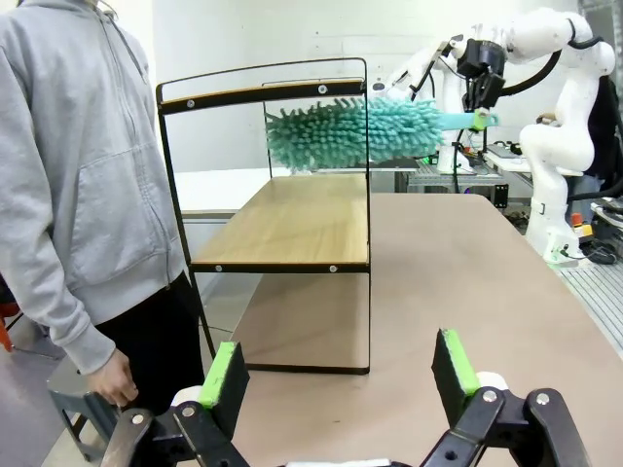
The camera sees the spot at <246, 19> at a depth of 295 cm.
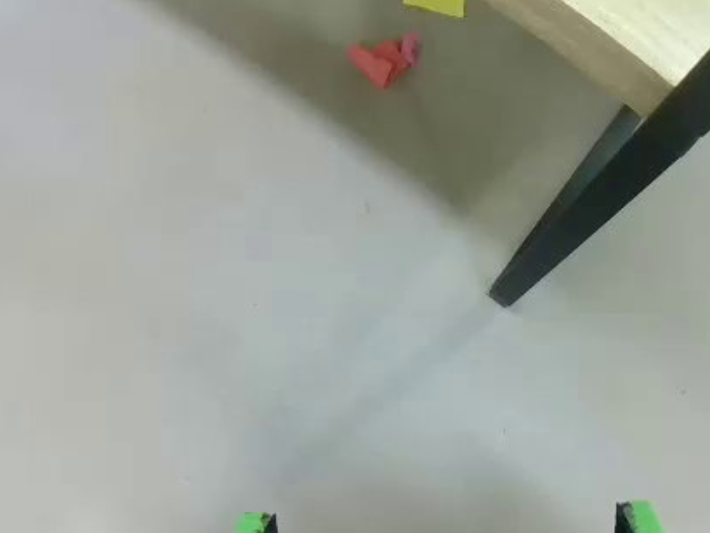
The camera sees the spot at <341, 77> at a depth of 28 cm.
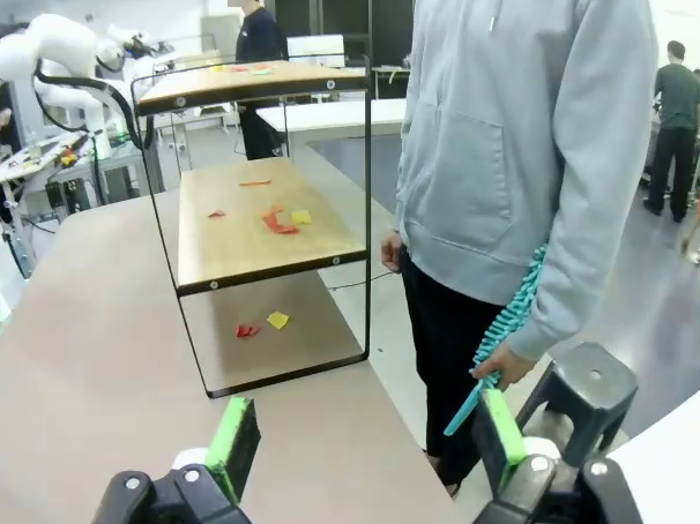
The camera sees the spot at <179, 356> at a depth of 54 cm.
